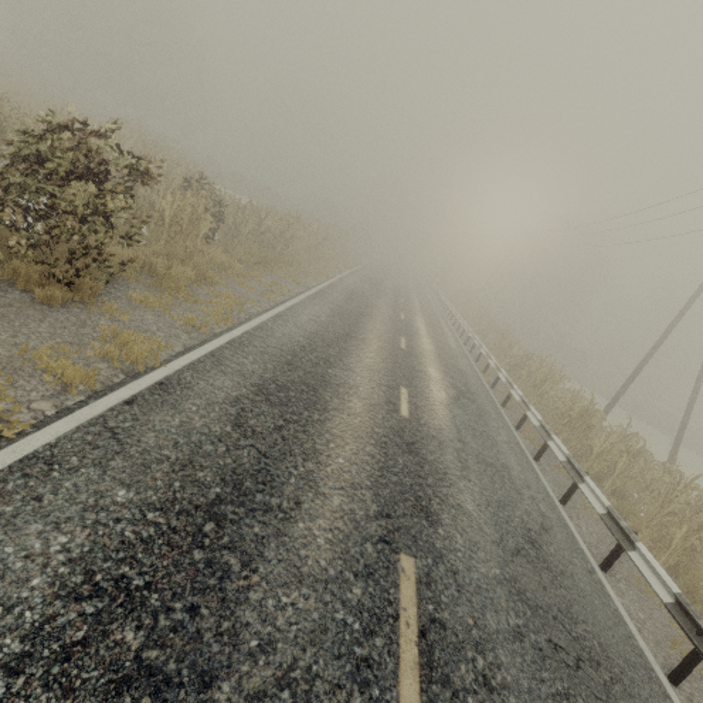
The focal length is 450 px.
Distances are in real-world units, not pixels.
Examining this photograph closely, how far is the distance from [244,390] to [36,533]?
3.56m

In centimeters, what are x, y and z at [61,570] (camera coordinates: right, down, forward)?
(-191, 145, 307)

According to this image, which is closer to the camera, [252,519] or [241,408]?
[252,519]

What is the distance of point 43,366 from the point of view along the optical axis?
522 cm

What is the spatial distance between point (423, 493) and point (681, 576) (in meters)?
6.47

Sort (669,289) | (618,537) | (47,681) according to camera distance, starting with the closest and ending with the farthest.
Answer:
1. (47,681)
2. (618,537)
3. (669,289)

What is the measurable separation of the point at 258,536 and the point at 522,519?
4.93 metres

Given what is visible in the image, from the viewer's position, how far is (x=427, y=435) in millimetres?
8452

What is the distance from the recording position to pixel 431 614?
424 cm

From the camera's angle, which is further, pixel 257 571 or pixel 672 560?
pixel 672 560

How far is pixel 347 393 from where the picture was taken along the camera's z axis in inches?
333

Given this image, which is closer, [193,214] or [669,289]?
[193,214]

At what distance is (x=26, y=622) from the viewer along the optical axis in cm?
270

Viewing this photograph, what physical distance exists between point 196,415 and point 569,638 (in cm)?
498

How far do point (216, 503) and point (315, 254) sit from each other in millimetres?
23868

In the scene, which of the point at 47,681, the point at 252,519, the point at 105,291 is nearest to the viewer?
the point at 47,681

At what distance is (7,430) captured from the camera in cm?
419

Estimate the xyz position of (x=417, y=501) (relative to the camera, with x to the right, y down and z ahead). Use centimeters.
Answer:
(89, 201, 604)

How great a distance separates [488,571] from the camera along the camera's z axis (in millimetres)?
5360

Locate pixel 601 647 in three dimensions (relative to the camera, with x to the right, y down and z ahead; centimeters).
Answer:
(294, 347, 520)
